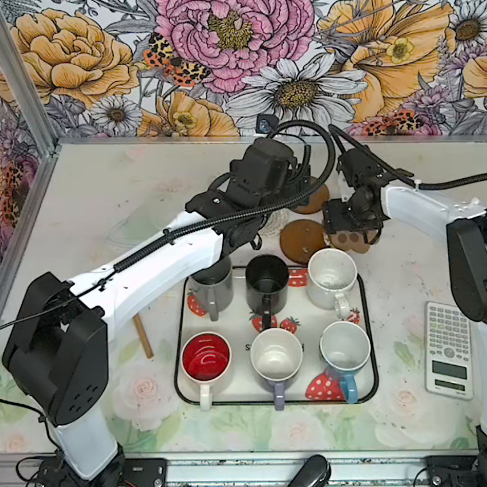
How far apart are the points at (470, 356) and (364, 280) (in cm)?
23.0
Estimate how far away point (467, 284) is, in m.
0.604
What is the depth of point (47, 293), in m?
0.469
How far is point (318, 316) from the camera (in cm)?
92.8
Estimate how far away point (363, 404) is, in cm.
82.9
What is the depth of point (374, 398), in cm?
83.3
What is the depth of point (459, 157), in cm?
123.9
